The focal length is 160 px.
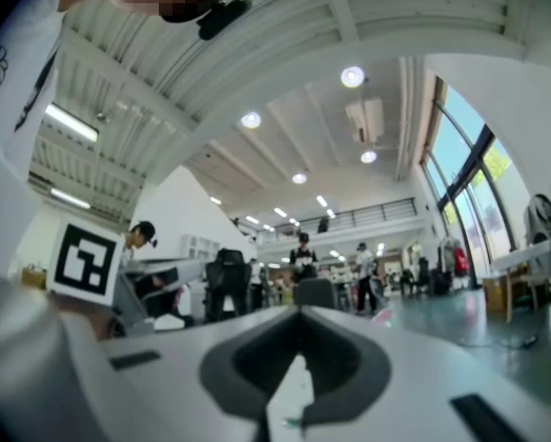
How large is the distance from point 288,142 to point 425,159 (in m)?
5.395

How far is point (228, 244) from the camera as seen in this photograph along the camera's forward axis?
507.2 centimetres

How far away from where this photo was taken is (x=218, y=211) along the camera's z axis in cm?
499.8

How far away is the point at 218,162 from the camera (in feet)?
23.289

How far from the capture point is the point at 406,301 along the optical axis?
10.155ft

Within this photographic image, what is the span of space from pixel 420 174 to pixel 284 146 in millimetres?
5536

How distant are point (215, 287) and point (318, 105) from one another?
572.8 centimetres

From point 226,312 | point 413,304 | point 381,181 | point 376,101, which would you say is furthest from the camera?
point 381,181

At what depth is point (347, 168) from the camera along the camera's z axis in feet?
22.479

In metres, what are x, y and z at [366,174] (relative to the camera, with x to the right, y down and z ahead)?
(4.056, -2.192, 6.317)

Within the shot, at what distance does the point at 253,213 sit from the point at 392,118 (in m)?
7.726

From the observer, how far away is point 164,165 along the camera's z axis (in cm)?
221.1

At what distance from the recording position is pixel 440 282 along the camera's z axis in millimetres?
2771

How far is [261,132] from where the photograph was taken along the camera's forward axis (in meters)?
5.939

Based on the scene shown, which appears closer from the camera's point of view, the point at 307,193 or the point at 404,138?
the point at 404,138

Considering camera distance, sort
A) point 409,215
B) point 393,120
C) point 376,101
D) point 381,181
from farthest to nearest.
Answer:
point 381,181 > point 409,215 > point 393,120 > point 376,101

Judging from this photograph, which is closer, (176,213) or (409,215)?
(176,213)

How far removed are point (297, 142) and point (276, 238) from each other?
191.10 inches

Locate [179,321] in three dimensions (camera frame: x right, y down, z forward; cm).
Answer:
(-78.8, 77.2, 105.1)

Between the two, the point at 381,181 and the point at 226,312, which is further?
the point at 381,181

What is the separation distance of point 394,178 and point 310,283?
22.464 feet

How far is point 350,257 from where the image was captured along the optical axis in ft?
22.917

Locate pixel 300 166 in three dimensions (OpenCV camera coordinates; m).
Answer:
(1.187, -2.720, 7.648)
